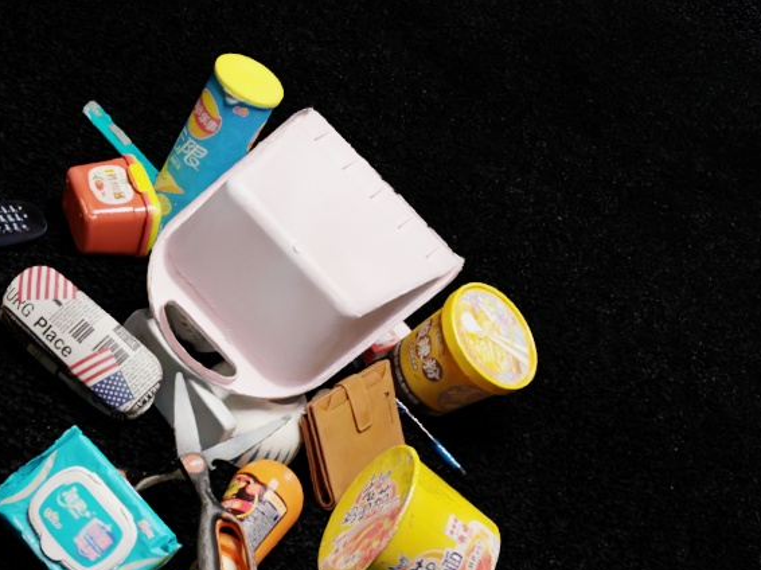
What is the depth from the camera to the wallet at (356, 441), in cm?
117.2
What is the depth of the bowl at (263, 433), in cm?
114.7
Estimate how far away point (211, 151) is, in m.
1.196
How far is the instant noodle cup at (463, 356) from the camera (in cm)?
127.9
